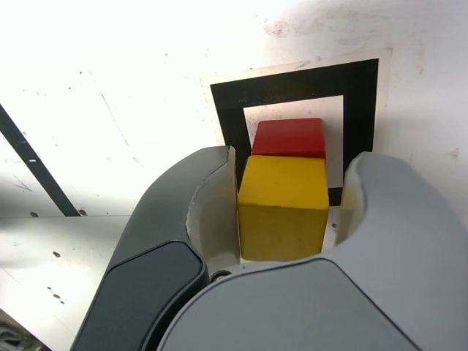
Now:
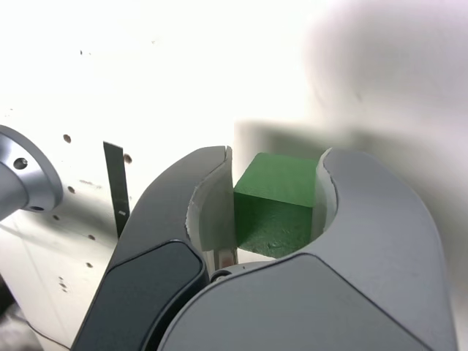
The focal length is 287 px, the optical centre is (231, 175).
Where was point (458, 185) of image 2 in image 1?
out of view
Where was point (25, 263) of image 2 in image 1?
[15, 288]
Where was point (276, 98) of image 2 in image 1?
out of view
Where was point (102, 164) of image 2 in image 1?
out of view
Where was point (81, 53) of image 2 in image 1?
out of view
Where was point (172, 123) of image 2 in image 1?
out of view
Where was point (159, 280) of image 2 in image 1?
on the gripper
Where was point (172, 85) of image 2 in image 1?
out of view
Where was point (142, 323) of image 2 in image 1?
on the gripper
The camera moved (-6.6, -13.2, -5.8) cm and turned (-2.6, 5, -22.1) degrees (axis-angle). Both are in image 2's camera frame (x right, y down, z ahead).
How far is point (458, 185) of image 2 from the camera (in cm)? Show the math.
Same point in image 1: out of view, so can't triangulate
Estimated depth ~ 16.6 cm
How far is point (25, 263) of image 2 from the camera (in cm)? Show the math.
Same point in image 1: (15, 288)
Lens distortion: small
Without the rotation = (15, 288) rotated by (2.6, -5, 22.1) degrees = (-51, 182)
Disparity in y = 182 - 263 = -81 px
Pixels from centre = 182 - 175 = 7 px
Depth = (focal length * move down - pixels from centre * move ahead) / disparity = (287 * (-13.2) - 7 * (-5.8)) / (-81) = (-3788.4 - (-40.6)) / (-81) = -3747.8 / (-81) = 46.3 cm
